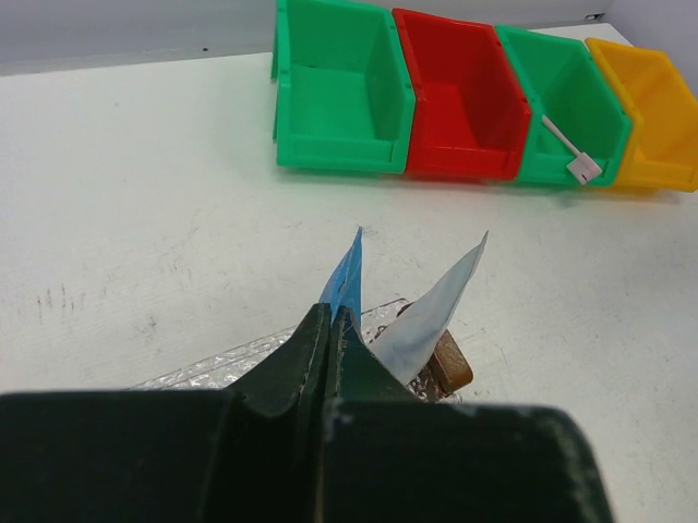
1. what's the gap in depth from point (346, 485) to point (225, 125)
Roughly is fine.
0.39m
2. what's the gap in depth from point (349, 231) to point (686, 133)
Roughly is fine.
0.11m
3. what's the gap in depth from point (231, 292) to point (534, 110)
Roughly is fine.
0.07m
